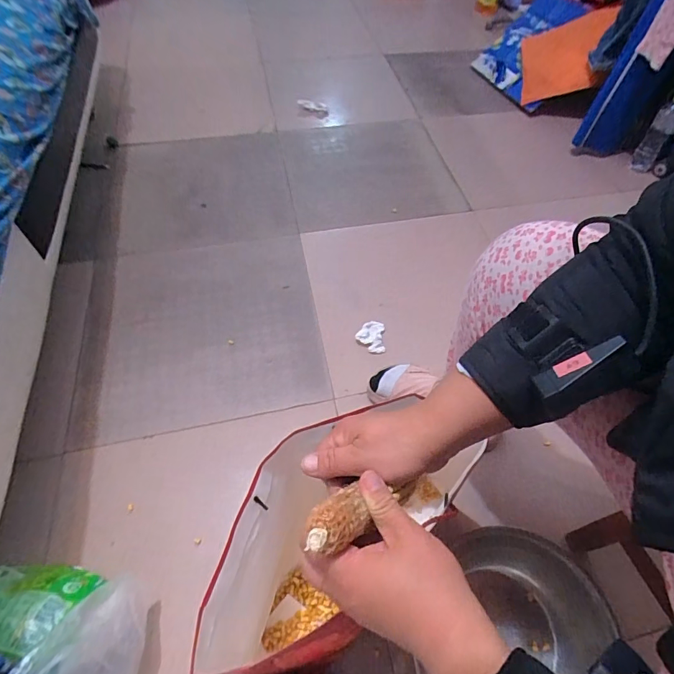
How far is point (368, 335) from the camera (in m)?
0.933
